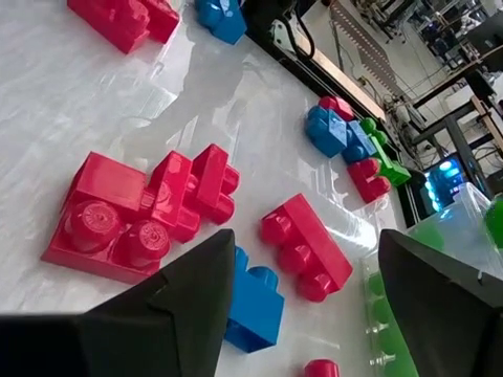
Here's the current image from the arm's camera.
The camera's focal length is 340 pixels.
Suppose a caption reads 'the red two-stud block near (124, 216) appears on the right side of the blue block near (257, 307)'. Is the caption in error? -> yes
Does moving the red two-stud block near (124, 216) a short way to the left in the image take it farther from the blue block near (257, 307)? -> yes
